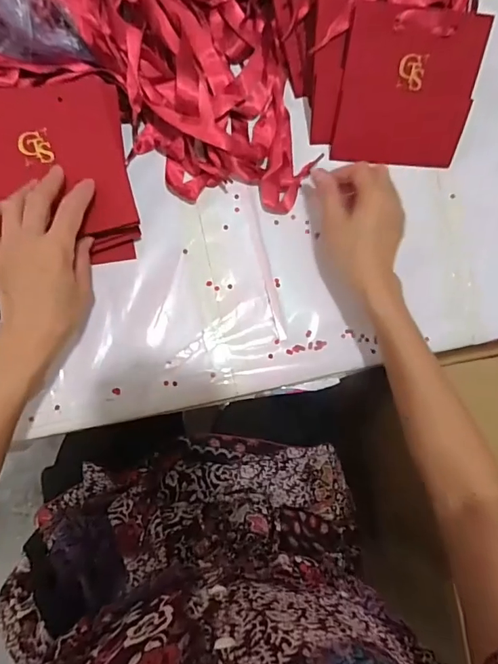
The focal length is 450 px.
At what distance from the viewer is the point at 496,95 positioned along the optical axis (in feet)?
1.783

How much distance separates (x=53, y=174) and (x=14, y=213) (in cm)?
5.0

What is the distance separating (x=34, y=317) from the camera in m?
0.358

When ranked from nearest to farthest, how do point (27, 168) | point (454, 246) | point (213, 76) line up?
point (27, 168) < point (213, 76) < point (454, 246)

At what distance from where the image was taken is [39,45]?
16.68 inches

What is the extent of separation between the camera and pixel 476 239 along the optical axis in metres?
0.525

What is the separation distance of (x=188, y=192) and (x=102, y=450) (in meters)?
0.333

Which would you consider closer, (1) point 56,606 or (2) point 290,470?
(1) point 56,606

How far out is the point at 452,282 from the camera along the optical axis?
0.521m

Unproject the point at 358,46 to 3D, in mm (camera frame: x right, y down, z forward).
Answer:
(106, -274, 452)

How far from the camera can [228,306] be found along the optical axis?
47.7 cm

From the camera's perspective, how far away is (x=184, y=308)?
0.471 metres

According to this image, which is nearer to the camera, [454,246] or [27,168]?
[27,168]

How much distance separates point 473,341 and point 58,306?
16.89 inches

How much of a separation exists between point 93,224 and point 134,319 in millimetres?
100

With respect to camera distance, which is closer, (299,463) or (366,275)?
(366,275)

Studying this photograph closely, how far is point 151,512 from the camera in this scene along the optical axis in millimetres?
476

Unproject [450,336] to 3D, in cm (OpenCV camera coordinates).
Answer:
(22.5, 0.6, 50.3)

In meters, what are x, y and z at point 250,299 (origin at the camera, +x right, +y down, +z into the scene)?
(0.002, -0.033, 0.479)

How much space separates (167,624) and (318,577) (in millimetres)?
134

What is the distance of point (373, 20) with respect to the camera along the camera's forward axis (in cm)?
44.2

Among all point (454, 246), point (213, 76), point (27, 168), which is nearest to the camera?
point (27, 168)

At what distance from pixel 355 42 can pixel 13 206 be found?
1.152 ft
